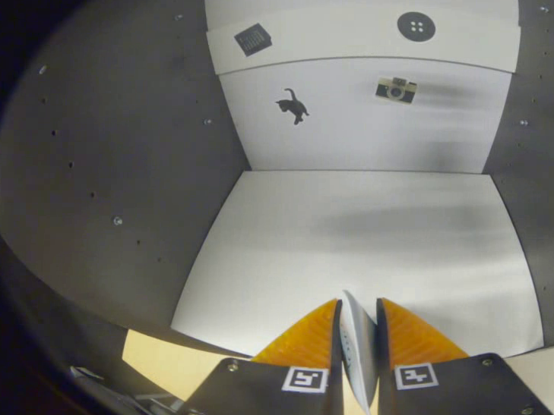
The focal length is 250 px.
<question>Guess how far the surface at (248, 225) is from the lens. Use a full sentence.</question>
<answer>Looking through the camera, the surface at (248, 225) is about 27.5 centimeters away.</answer>
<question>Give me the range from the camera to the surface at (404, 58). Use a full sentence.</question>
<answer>The surface at (404, 58) appears at a camera distance of 18.3 centimeters.</answer>
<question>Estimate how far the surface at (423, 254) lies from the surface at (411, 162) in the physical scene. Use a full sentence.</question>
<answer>The distance of the surface at (411, 162) from the surface at (423, 254) is about 15.0 centimeters.</answer>
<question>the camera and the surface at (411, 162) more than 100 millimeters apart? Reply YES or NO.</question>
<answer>YES.</answer>
